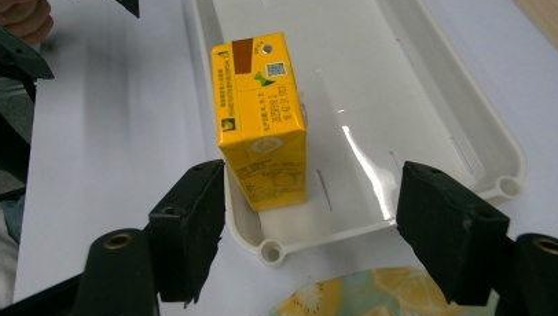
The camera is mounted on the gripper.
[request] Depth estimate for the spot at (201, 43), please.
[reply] 26.1 centimetres or so.
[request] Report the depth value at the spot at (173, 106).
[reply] Roughly 28.1 centimetres from the viewpoint.
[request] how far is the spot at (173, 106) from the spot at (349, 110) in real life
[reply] Just about 16.3 centimetres.
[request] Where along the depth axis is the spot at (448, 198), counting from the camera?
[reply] Maybe 7.5 centimetres.
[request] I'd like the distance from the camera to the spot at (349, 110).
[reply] It's about 27.0 centimetres away.
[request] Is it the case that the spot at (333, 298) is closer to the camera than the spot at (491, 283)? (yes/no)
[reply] no
